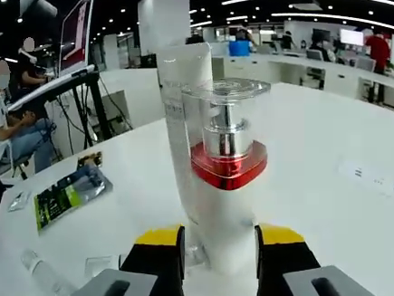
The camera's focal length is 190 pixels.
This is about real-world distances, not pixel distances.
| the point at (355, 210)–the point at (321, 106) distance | 447 mm. |
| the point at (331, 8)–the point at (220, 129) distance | 6130 mm. |
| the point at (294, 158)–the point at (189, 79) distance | 257 mm. |
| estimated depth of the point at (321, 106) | 513 mm. |
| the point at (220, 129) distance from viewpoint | 87 mm. |
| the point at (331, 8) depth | 3214 mm. |
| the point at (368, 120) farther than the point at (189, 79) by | 285 mm. |
